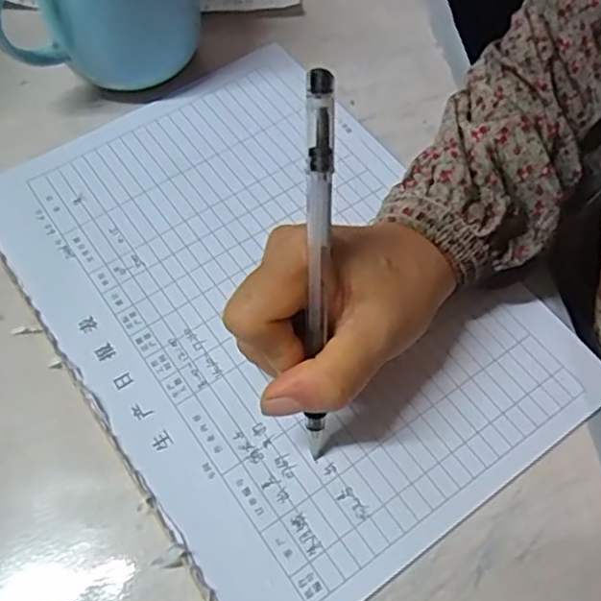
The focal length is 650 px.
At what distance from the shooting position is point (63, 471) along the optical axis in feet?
0.939

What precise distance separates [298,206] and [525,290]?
0.127 meters

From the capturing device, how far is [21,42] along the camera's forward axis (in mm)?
442

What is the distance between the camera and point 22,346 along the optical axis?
31.5 cm

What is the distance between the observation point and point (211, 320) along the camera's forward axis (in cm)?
32.4

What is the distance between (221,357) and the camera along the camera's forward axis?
1.031 feet

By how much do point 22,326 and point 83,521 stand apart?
0.334 ft

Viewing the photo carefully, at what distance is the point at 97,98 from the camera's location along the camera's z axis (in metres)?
0.398

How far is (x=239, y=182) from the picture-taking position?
36.6 cm

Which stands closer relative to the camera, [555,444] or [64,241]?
[555,444]

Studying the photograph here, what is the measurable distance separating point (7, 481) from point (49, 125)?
0.686ft

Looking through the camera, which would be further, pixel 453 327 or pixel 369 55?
pixel 369 55

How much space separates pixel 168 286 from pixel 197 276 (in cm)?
1.6

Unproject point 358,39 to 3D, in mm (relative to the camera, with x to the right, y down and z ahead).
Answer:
(38, -169, 426)

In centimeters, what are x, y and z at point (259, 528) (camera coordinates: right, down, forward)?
(-1.7, 9.7, 27.7)

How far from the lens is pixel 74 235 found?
34.6cm

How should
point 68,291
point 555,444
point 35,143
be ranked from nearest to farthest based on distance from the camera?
point 555,444
point 68,291
point 35,143

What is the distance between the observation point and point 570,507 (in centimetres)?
28.8

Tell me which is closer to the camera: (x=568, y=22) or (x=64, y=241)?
(x=568, y=22)

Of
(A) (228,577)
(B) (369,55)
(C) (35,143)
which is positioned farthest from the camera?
(B) (369,55)

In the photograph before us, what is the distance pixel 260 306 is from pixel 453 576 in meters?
0.140

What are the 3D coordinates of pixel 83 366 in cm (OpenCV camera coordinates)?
(-10.4, 3.1, 31.0)

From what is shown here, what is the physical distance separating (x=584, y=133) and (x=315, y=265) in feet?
0.513
